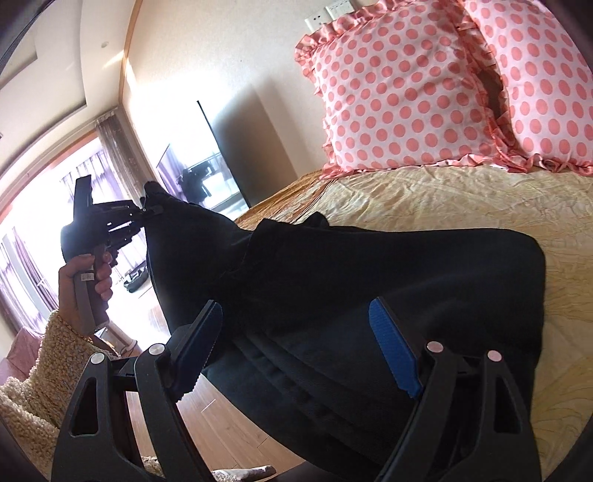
How much farther the point at (161,161) is than the point at (109,291) from the camera: 1.278 meters.
Between the point at (436,78) and the point at (383,68), the one closer to the camera is the point at (436,78).
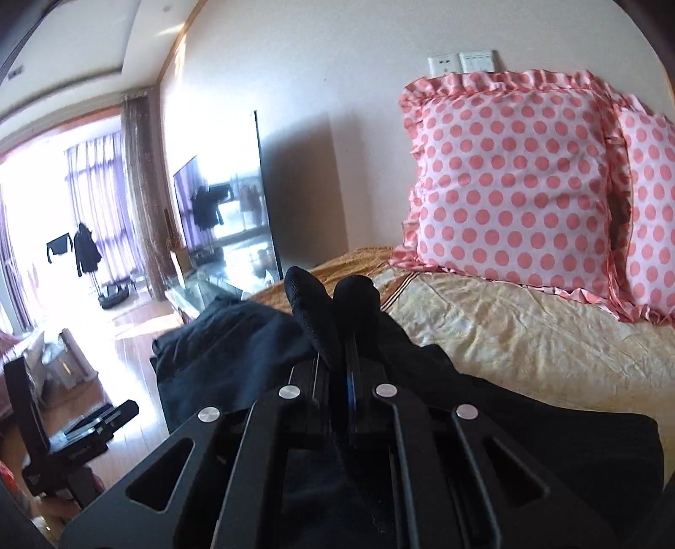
How much farther the point at (192,237) is than the point at (367,226) from the camera: 0.736 meters.
Between the point at (297,254) and the point at (519,198), the one closer to the camera is the point at (519,198).
